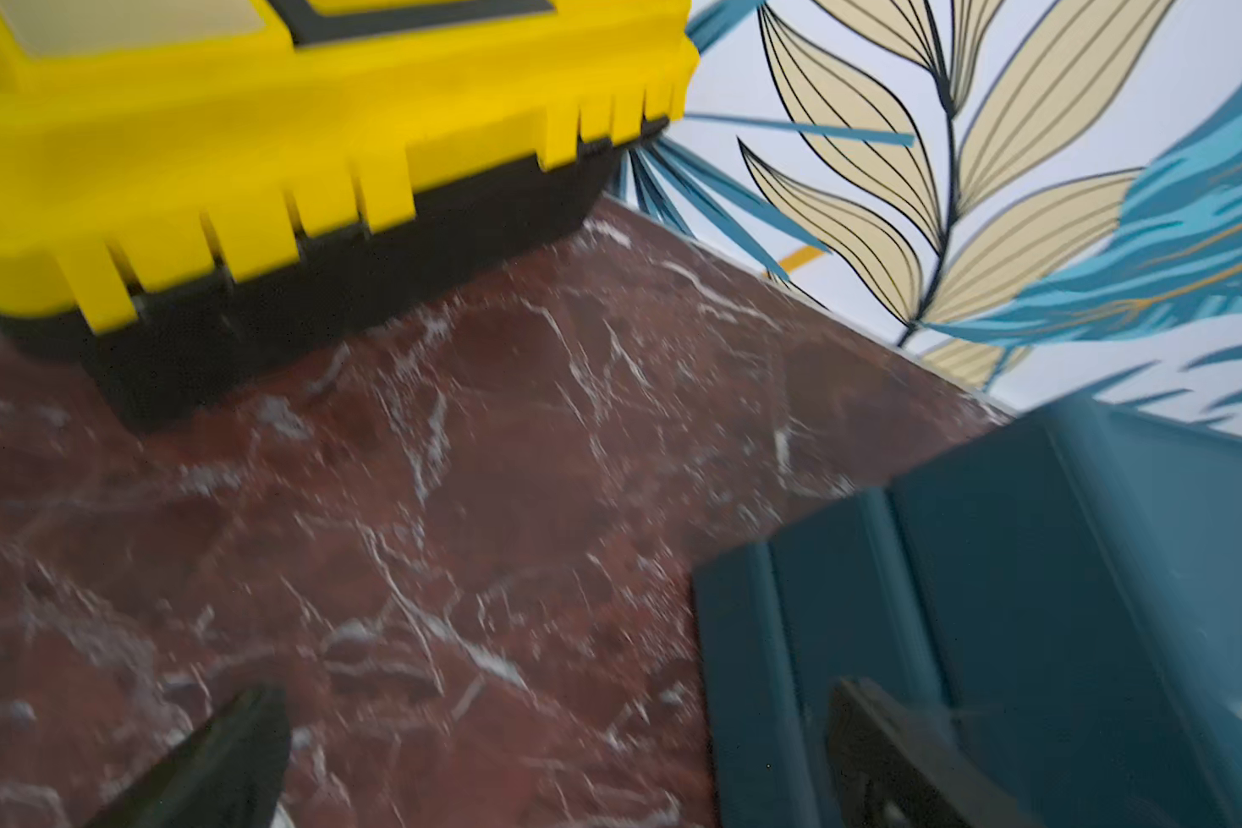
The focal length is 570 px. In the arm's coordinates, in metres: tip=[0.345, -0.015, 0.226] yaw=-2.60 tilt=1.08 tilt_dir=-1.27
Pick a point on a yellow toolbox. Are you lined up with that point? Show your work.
Yellow toolbox: at (236, 95)
Spot straight below the gripper: (366, 739)
Offset right in the image ~ -0.092 m
Offset up in the image ~ 0.158 m
Image right, in the arm's axes = (cos(yaw), sin(yaw)) = (cos(-2.60), sin(-2.60)) = (-0.857, -0.516)
Image up, in the arm's axes = (-sin(yaw), cos(yaw)) = (0.516, -0.857)
Move = offset right * image right + offset up * image up = -0.092 * (-0.857, -0.516) + 0.158 * (0.516, -0.857) = (0.160, -0.088) m
Goal = tip + move = (0.345, -0.015) + (0.160, -0.088) = (0.505, -0.103) m
Distance to move = sqrt(0.160**2 + (-0.088)**2) = 0.183 m
Lined up (within 0.02 m)? 0.183 >= 0.02, so no
